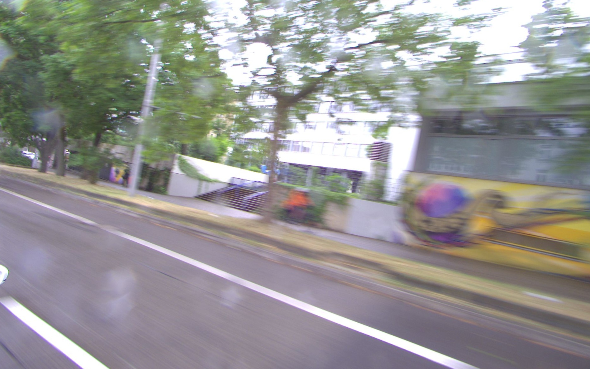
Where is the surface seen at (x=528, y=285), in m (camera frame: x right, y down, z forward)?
(5.81, 2.42, 7.57)

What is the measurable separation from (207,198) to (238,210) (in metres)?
5.19

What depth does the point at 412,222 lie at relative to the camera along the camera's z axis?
42.8 feet

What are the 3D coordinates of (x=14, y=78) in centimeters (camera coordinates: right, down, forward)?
(-1766, -639, 1957)

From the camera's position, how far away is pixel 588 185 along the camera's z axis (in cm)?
979

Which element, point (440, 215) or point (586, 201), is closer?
point (586, 201)

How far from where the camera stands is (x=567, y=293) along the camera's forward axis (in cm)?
725

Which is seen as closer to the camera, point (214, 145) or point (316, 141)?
point (214, 145)

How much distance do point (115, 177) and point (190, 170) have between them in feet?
36.9

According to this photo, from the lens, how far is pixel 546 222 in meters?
10.1

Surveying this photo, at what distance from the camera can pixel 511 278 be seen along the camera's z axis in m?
8.26

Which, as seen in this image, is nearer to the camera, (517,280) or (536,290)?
(536,290)

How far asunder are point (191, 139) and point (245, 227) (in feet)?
16.7

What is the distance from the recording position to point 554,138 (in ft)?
34.6

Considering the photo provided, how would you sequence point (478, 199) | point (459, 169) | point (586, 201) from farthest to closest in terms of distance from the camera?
point (459, 169) → point (478, 199) → point (586, 201)

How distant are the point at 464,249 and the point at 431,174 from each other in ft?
10.3

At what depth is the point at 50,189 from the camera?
14.7 metres

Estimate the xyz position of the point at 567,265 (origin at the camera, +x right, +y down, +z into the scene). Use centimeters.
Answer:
(864, 246, 965)

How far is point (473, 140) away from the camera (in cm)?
1222

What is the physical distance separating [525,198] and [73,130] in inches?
1177

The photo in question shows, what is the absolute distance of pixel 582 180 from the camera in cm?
992

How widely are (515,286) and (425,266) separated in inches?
71.1

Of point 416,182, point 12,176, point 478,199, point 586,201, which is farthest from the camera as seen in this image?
point 12,176
